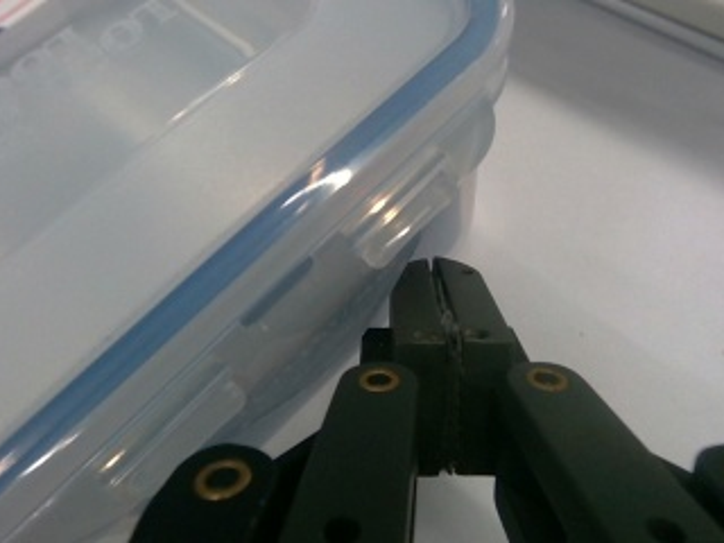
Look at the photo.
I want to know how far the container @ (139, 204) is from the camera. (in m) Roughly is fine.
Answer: 0.16 metres.
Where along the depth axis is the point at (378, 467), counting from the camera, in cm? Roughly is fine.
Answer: 5 centimetres.
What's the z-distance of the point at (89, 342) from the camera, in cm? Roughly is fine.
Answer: 15 centimetres.
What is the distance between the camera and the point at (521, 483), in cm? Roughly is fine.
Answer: 7 centimetres.
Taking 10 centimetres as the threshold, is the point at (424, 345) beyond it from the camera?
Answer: No.
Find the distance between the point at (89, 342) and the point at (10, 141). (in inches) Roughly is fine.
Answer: 4 inches.
